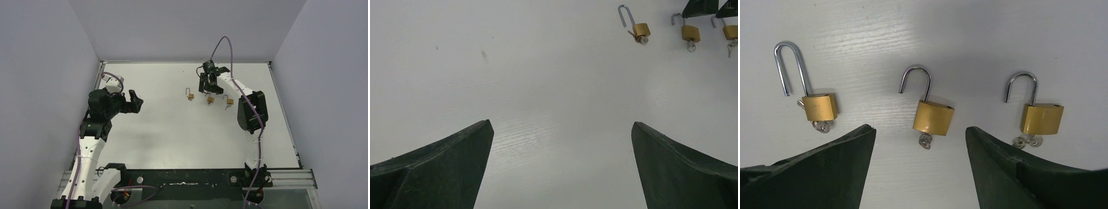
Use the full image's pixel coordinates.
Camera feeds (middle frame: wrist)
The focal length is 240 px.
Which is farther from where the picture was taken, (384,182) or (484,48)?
(484,48)

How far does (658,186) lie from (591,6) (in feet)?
1.421

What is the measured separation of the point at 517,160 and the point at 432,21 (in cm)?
27.1

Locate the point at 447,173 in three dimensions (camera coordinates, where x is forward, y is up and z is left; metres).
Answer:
(0.100, -0.028, 0.043)

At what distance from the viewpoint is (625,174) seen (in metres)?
0.389

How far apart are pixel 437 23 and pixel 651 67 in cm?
39.3

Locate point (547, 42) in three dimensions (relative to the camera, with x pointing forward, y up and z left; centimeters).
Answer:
(43.0, 11.2, 1.1)

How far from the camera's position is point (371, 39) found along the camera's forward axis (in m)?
0.383

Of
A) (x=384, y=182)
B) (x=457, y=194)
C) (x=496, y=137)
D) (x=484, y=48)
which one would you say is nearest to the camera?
(x=384, y=182)

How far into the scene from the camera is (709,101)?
453 millimetres

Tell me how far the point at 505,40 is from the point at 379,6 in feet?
0.673

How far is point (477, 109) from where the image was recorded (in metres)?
0.379

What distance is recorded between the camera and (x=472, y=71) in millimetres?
394

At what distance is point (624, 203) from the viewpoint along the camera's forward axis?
0.376 m

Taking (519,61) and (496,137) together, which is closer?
(496,137)

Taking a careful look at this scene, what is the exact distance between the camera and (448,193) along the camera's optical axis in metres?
0.101

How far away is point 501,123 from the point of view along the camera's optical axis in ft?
1.245
